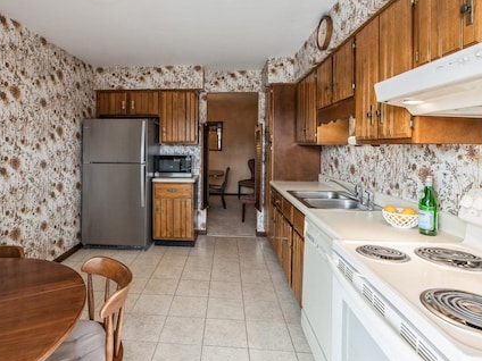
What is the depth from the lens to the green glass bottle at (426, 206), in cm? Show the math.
Edges: (428, 176), (428, 235)
Real size across the view ≈ 30.8 cm
Apparent size = 235 − 176 = 59 px
Focal length ≈ 290 px
Distance = focal length × real size ÷ apparent size = 290 × 30.8 ÷ 59 = 151.4 cm
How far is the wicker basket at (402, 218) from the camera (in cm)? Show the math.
Edges: (382, 217), (418, 222)
Real size across the view ≈ 19.6 cm
Apparent size = √((418 − 382)² + (222 − 217)²) = 36 px
Distance = focal length × real size ÷ apparent size = 290 × 19.6 ÷ 36 = 157.9 cm
